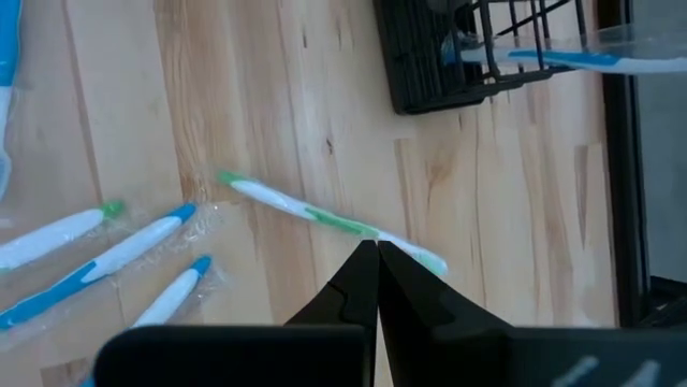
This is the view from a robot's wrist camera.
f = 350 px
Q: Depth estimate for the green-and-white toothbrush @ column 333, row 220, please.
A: approximately 25.1 cm
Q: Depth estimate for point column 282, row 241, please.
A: approximately 24.4 cm
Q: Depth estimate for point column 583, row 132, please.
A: approximately 34.6 cm
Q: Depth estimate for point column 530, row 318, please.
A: approximately 32.7 cm
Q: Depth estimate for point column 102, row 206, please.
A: approximately 20.6 cm
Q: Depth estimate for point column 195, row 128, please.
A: approximately 22.3 cm
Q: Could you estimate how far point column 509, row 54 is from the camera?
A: approximately 22.0 cm
